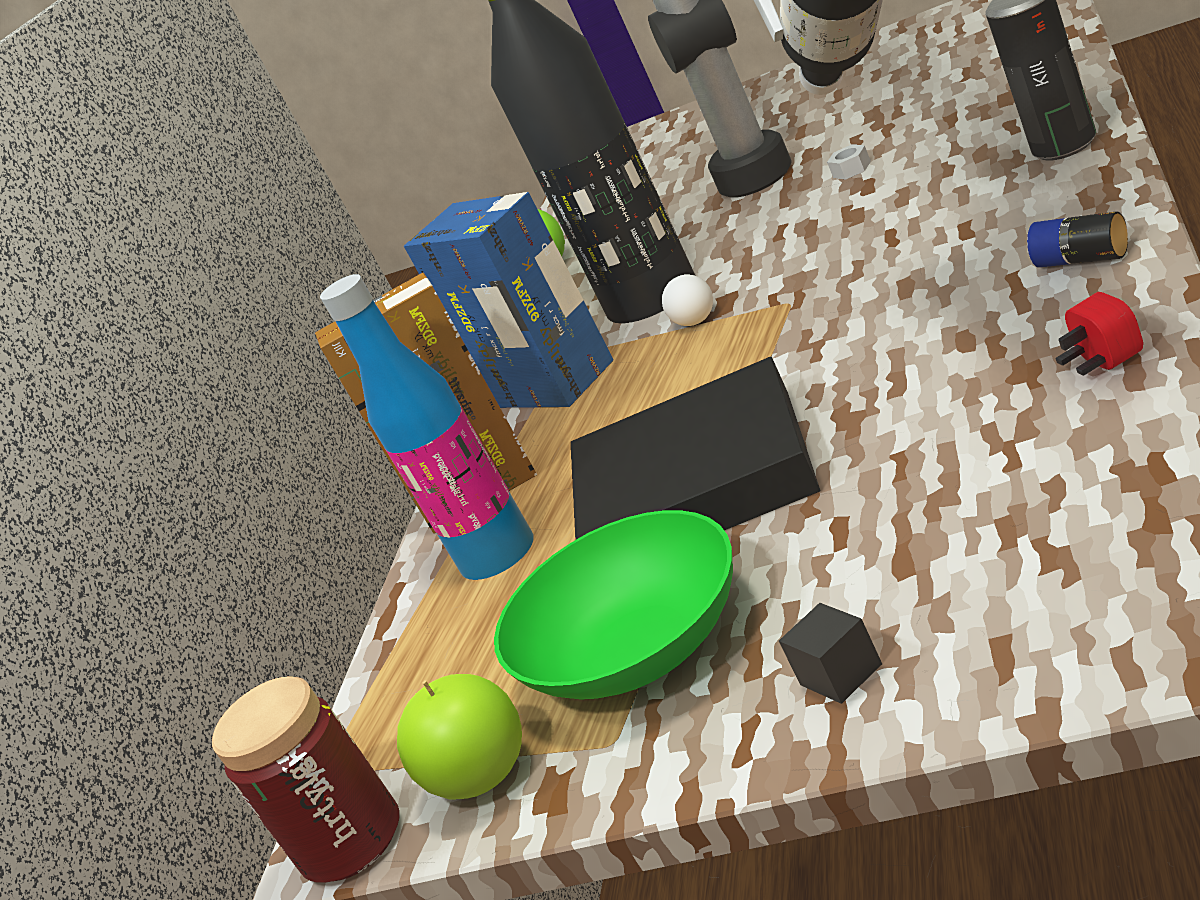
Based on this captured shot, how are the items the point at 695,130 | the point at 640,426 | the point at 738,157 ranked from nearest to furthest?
1. the point at 640,426
2. the point at 738,157
3. the point at 695,130

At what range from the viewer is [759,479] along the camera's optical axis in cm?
99.3

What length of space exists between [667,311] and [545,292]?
0.106m

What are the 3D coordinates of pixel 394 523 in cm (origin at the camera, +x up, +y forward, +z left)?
(-8.7, 182.6, 24.4)

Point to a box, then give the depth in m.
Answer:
[697, 455], 1.038 m

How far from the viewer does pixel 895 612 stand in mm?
866

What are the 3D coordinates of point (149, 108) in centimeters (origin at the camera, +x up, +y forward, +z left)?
(35.5, 159.8, 46.8)

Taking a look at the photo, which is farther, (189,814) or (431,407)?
(189,814)

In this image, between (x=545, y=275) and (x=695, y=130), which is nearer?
(x=545, y=275)

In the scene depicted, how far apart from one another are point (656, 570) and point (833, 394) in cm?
20.8

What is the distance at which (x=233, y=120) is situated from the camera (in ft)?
5.742

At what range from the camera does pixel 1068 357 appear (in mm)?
982

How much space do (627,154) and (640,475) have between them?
0.360 meters

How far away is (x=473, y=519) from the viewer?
1.071 meters

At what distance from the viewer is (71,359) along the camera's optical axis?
1.366 meters

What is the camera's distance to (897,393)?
1.059 metres

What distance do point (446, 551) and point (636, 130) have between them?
0.799 meters

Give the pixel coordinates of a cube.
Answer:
(830, 652)

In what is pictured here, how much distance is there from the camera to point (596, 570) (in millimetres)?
995
